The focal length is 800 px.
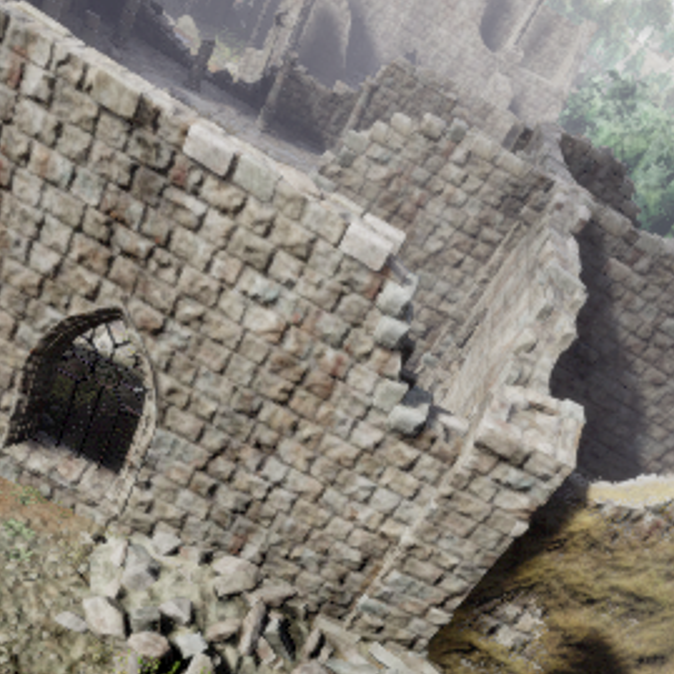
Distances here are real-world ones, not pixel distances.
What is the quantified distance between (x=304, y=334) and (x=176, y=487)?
11.2 ft

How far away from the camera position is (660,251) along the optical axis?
62.6ft

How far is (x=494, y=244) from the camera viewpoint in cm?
1981

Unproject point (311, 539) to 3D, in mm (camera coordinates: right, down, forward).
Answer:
(-380, 3201, 12206)

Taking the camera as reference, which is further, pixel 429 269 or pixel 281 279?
pixel 429 269

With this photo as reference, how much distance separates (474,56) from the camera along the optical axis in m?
67.5

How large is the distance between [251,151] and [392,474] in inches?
186

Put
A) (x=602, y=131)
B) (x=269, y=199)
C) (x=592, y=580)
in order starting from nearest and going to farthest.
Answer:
(x=269, y=199)
(x=592, y=580)
(x=602, y=131)

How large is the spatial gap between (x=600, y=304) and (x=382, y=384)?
34.9 ft

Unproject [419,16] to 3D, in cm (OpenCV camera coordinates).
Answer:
(655, -2395, 6721)

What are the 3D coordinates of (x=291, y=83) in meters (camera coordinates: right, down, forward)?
(-1.94, -11.04, 39.08)

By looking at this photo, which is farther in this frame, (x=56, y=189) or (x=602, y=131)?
(x=602, y=131)

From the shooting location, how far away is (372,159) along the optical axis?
1980 cm

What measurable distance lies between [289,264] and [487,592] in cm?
576

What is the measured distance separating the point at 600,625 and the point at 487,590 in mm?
1814

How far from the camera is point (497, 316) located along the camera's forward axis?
651 inches

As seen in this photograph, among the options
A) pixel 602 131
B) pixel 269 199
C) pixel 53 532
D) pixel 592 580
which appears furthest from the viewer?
pixel 602 131

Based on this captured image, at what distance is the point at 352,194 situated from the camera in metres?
20.2

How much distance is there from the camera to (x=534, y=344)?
13076mm

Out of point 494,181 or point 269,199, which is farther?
point 494,181

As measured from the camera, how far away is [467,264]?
20.1 metres

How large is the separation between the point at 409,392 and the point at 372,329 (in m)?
1.25

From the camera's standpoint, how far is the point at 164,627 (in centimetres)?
1120
